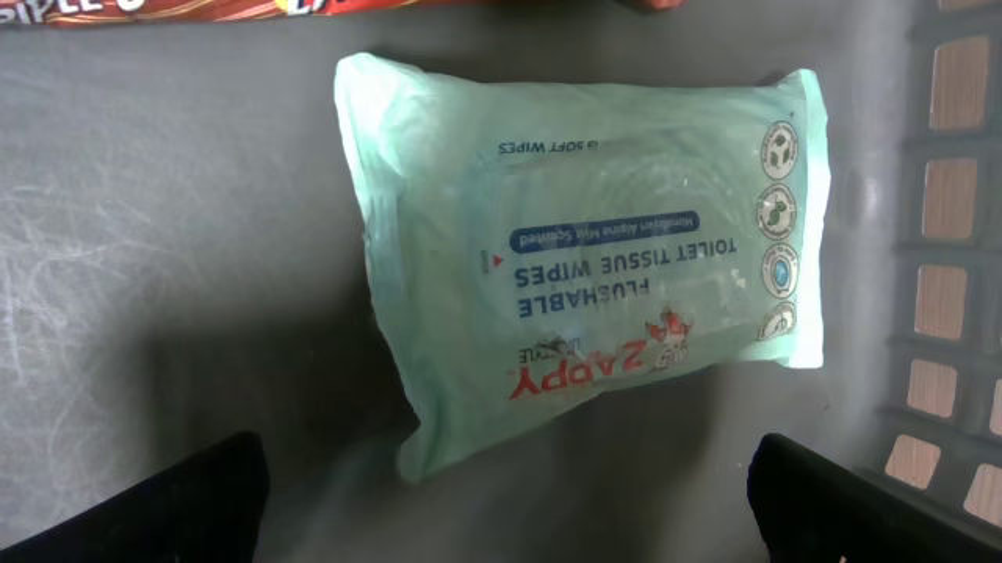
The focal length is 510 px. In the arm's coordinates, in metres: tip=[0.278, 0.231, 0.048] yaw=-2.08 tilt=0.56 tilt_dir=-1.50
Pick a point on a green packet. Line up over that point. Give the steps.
Green packet: pixel (592, 213)
Spot straight below the gripper: (475, 438)
Error right in the image ≈ 0.026 m
Error up in the image ≈ 0.046 m
Image right, in the arm's axes = (cos(yaw), sin(yaw)) = (cos(-2.08), sin(-2.08)) = (-0.487, -0.873)
Image up, in the arm's axes = (-sin(yaw), cos(yaw)) = (0.873, -0.487)
Move = error right × image right + error up × image up = 0.026 × (-0.487, -0.873) + 0.046 × (0.873, -0.487) = (0.027, -0.045) m
New position = tip + move = (0.278, 0.231) + (0.027, -0.045) = (0.305, 0.186) m
Length of the move = √(0.027² + (-0.045)²) = 0.052 m
Lined up already (within 0.02 m)? 0.052 ≥ 0.02, so no
